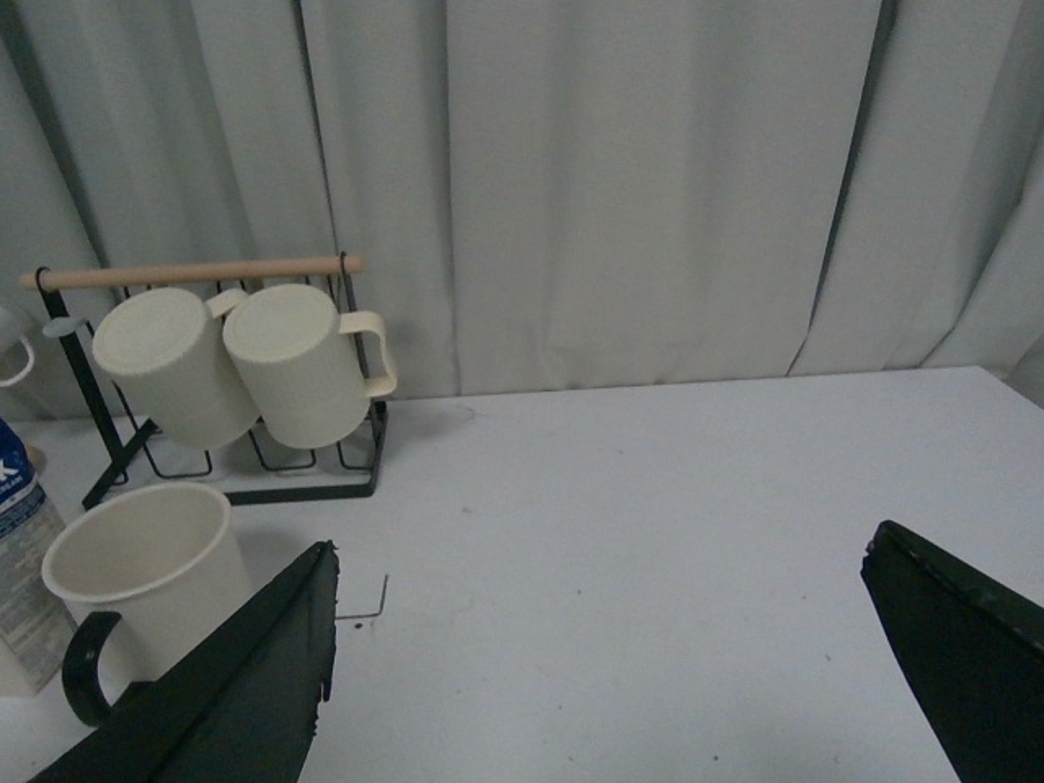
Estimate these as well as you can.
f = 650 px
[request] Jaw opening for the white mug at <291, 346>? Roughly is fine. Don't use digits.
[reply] ten centimetres
